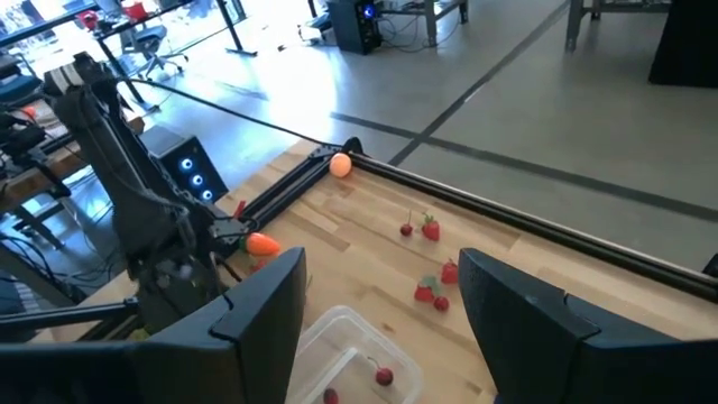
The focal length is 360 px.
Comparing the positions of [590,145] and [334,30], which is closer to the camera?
[590,145]

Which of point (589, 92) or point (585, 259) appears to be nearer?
point (585, 259)

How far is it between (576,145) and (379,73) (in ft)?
6.128

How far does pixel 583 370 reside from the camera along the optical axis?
60 mm

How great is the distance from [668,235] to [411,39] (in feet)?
9.474

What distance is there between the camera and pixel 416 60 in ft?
11.091

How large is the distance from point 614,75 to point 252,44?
13.664ft

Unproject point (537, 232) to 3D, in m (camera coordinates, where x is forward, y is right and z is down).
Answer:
(0.620, 0.307, 0.056)

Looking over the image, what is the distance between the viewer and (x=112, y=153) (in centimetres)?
45.3

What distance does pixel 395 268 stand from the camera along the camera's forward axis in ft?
2.108

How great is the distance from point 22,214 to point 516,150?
3240mm

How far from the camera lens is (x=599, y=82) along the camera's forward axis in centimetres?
246.0

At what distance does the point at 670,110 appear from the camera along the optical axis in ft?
6.892

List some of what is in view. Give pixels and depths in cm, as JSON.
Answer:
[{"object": "tupperware", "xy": [353, 365], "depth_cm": 53.1}]

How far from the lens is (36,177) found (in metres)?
1.322

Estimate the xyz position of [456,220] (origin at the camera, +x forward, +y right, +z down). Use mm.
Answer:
(690, 186, 39)

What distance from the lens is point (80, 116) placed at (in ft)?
1.462

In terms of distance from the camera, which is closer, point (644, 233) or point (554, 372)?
point (554, 372)
